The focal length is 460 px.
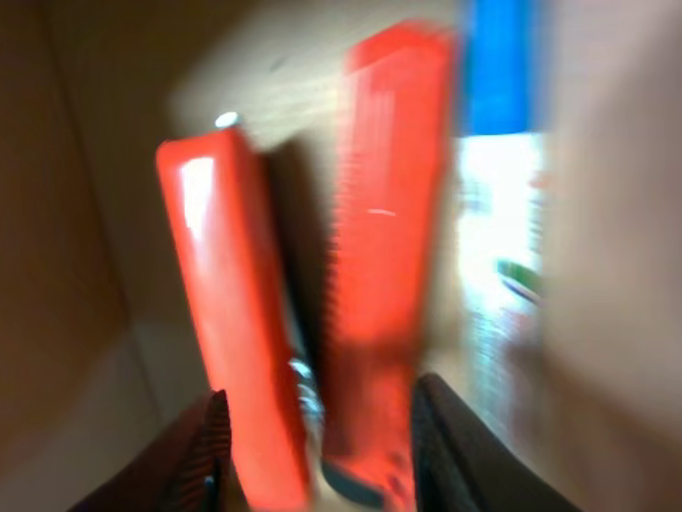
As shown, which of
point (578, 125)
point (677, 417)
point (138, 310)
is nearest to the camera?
point (578, 125)

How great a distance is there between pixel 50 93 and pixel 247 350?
100 millimetres

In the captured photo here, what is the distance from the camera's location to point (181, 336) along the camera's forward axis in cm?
15.9

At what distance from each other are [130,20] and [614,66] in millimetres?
123

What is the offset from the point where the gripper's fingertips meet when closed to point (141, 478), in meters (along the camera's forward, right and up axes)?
(-0.037, -0.019, 0.006)

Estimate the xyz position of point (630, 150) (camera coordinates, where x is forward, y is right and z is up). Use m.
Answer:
(0.108, 0.065, 0.024)

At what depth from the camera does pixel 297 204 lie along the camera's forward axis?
13.6 centimetres

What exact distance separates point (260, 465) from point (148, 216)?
0.274ft

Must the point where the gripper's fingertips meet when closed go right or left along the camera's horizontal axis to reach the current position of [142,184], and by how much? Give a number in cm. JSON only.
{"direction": "left", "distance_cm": 5.6}

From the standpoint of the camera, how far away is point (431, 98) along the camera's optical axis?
0.105m

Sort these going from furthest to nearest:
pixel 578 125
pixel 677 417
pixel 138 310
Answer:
1. pixel 138 310
2. pixel 677 417
3. pixel 578 125

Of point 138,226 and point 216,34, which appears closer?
point 216,34

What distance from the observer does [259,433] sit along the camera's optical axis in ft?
0.396

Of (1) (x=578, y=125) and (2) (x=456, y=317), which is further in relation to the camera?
(2) (x=456, y=317)

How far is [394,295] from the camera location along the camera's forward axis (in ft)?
0.396

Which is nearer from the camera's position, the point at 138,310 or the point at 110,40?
the point at 110,40

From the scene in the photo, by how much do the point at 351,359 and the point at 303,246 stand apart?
0.036 meters

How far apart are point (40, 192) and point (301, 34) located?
0.098 meters

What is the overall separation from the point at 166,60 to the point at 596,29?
0.108 meters

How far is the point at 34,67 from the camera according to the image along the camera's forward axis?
13.2 centimetres

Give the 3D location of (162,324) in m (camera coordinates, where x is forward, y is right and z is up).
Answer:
(0.159, -0.063, -0.024)

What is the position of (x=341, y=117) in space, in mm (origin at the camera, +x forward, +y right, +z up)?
(125, 0, 38)

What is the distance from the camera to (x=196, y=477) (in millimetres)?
65

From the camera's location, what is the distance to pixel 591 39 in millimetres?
103

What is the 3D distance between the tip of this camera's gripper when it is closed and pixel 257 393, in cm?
2.8

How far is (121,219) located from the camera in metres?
0.147

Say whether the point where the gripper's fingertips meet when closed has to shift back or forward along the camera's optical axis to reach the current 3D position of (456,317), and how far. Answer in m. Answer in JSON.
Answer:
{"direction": "forward", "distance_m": 0.035}
